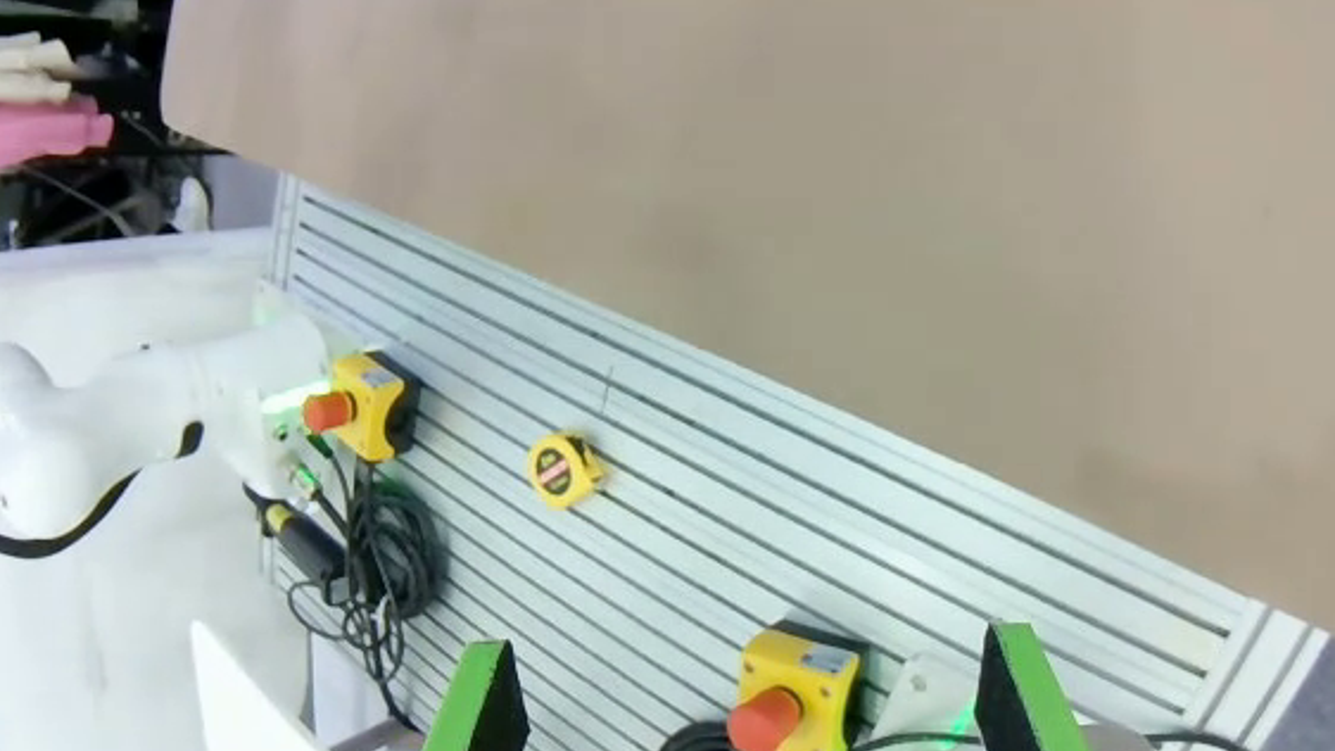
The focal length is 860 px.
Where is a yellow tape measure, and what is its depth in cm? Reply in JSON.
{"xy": [564, 469], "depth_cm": 67.9}
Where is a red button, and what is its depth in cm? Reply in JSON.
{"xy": [761, 721], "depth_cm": 51.8}
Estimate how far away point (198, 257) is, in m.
1.771
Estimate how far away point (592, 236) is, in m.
0.470
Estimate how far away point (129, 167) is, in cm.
280.3
